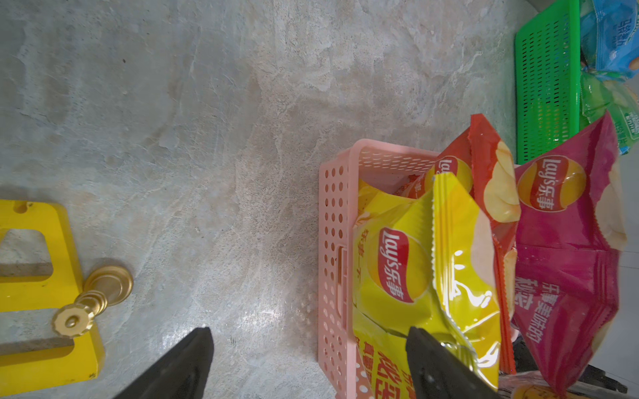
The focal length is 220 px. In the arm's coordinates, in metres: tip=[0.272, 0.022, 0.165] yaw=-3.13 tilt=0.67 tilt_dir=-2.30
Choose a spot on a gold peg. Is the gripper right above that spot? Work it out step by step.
Gold peg: pixel (93, 300)
Where the gripper would land: (240, 262)
Offset right in the picture ≈ -0.101 m
Offset up in the picture ≈ -0.004 m
Picture right, in the arm's axes = (cos(yaw), sin(yaw)) = (cos(-3.13), sin(-3.13)) = (-1.000, -0.012)
Picture up, in the arm's axes = (-sin(yaw), cos(yaw)) = (0.012, -1.000)
Move = offset right · picture right + offset up · picture up = -0.101 · (-1.000, -0.012) + (-0.004) · (0.012, -1.000) = (0.101, 0.005) m
New position = tip + move = (0.272, 0.022) + (0.101, 0.005) = (0.373, 0.027) m
Length of the move = √(0.101² + 0.005²) = 0.101 m
Lined up (within 0.02 m)? 0.101 ≥ 0.02, so no
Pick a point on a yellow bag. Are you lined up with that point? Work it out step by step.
Yellow bag: pixel (397, 269)
Where the gripper would land: (240, 262)
Offset right in the picture ≈ 0.052 m
Offset up in the picture ≈ 0.020 m (measured in the arm's xy plane; from this camera angle, the point appears below the landing spot)
Picture right, in the arm's axes = (cos(yaw), sin(yaw)) = (cos(-3.13), sin(-3.13)) = (-1.000, -0.012)
Picture up, in the arm's axes = (-sin(yaw), cos(yaw)) = (0.012, -1.000)
Move = offset right · picture right + offset up · picture up = 0.052 · (-1.000, -0.012) + 0.020 · (0.012, -1.000) = (-0.052, -0.021) m
New position = tip + move = (0.272, 0.022) + (-0.052, -0.021) = (0.220, 0.001) m
Length of the move = √((-0.052)² + (-0.021)²) = 0.056 m
Lined up (within 0.02 m)? 0.056 ≥ 0.02, so no
